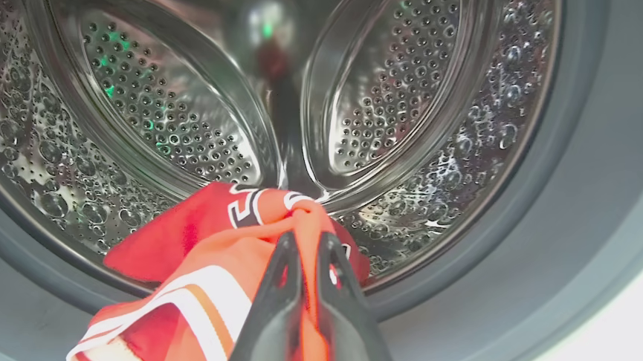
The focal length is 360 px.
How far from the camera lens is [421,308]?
188 millimetres

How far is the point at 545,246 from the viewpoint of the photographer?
0.158 metres

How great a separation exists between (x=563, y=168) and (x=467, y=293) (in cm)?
7.1

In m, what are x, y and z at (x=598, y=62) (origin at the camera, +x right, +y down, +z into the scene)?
(0.100, -0.043, 0.134)

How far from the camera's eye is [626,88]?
12.8 centimetres

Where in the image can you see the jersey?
[178,267]

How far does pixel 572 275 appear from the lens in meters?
0.150

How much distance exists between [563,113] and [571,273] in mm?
66

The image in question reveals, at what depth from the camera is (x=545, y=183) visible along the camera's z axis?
16.1cm

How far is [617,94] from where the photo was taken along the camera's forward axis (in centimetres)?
13.2

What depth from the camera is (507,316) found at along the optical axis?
0.167 metres

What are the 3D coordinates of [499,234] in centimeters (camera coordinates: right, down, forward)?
(8.5, 2.6, 17.5)

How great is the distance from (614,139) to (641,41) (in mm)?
34

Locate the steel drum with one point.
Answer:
[274,66]

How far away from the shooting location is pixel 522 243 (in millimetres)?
165
